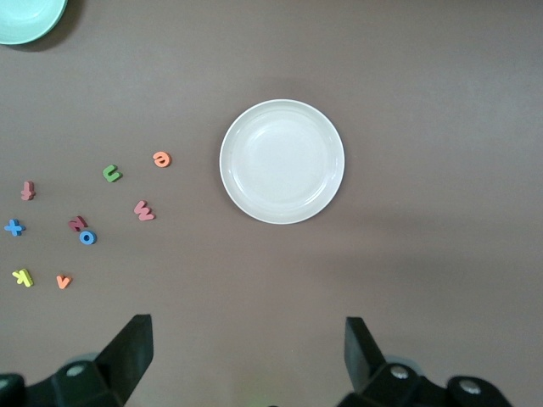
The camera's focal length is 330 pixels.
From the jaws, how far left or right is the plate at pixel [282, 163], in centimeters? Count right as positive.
+2.8
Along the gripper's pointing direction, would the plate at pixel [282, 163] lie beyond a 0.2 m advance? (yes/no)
Yes
